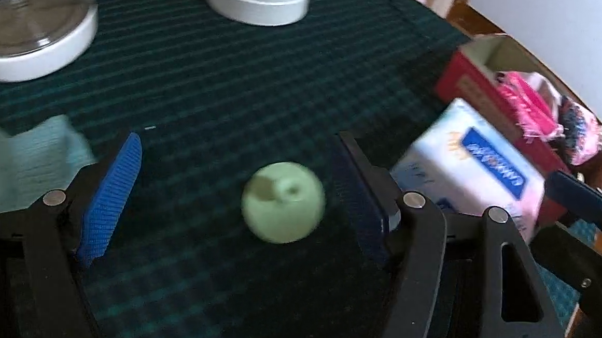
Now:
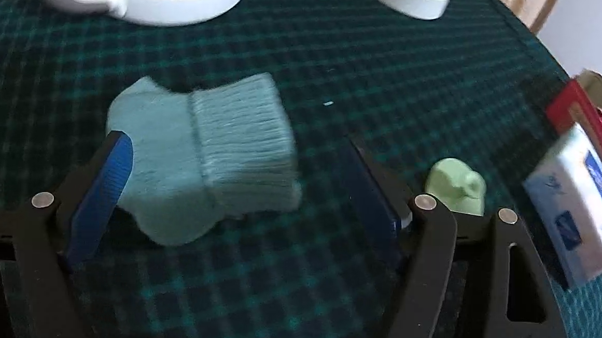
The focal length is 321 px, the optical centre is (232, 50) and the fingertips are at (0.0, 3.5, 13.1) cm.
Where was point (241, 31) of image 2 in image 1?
[84, 75]
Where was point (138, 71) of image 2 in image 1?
out of view
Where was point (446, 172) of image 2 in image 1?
[270, 177]
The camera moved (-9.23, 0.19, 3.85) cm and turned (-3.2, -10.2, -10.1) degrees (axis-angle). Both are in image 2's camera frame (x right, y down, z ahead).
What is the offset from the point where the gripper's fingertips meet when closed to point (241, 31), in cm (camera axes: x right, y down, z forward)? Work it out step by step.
Match in image 1: (84, 75)
Lens distortion: too large to triangulate
Depth by eye ≈ 24.8 cm
Right of the camera = (x - centre x) * depth / focal length = (241 - 232) * 24.8 / 321 = 0.7 cm
Down from the camera = (y - centre y) * depth / focal length = (31 - 50) * 24.8 / 321 = -1.5 cm
Offset = (right, down, depth) - fingertips = (0.7, -1.5, 24.8) - (0.0, 3.5, 13.1) = (0.7, -5.0, 11.7) cm
If I closed now, would that point be between the fingertips? no
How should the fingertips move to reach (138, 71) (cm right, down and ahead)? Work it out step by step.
Match in image 1: out of view, so can't triangulate
Depth by eye ≈ 20.3 cm
Right of the camera ≈ -6.2 cm
Down from the camera ≈ 1.4 cm
Offset = (right, down, depth) - fingertips = (-6.2, 1.4, 20.3) - (0.0, 3.5, 13.1) = (-6.2, -2.1, 7.2) cm
If I closed now, would that point be between the fingertips? no
